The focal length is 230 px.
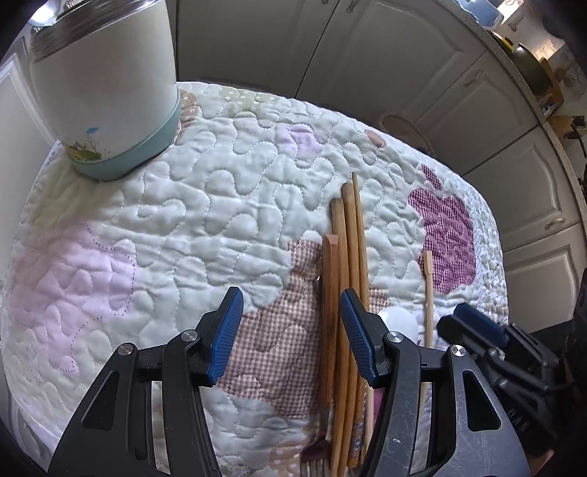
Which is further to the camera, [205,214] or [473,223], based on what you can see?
[473,223]

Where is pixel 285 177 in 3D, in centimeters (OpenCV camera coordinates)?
(-0.4, -4.5, 15.8)

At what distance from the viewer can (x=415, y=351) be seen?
6.4 cm

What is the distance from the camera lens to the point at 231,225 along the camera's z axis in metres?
0.14

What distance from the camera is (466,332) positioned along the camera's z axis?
0.11 meters

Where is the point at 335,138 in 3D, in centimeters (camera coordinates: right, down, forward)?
(4.0, -8.9, 18.2)

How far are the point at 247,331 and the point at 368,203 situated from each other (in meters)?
0.13

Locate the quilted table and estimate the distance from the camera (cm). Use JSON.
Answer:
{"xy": [183, 227], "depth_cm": 13.0}

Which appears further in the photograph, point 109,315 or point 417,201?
point 417,201

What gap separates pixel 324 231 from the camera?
155 millimetres

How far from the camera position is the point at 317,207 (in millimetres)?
159

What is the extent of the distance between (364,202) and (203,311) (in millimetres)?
142

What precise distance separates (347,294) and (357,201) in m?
0.08

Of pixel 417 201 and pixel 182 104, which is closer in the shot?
pixel 182 104

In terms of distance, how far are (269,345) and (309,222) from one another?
3.28 inches

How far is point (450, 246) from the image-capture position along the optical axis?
0.20m

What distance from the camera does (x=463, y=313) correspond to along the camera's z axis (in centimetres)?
14.0

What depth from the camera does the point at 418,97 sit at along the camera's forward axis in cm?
58.5
